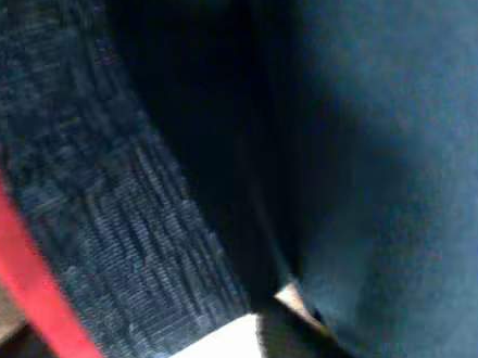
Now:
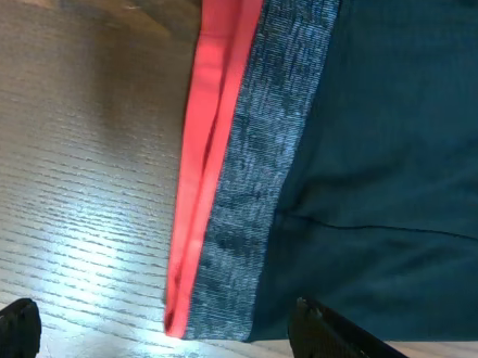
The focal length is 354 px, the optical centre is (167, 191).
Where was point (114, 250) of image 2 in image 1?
out of view
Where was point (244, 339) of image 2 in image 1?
out of view
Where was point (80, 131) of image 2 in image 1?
out of view
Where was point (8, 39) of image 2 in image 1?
out of view
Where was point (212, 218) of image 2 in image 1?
out of view
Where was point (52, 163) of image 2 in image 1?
out of view
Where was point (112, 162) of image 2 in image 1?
out of view
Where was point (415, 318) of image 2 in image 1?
out of view
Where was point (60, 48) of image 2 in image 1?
out of view
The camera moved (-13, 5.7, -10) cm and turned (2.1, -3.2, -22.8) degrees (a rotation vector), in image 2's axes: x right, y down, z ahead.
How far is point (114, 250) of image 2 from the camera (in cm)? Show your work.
Match in image 1: out of view, so can't triangulate
Depth by eye ≈ 20.8 cm
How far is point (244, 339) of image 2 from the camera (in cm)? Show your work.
Match in image 1: out of view, so can't triangulate
Depth by eye ≈ 22.4 cm
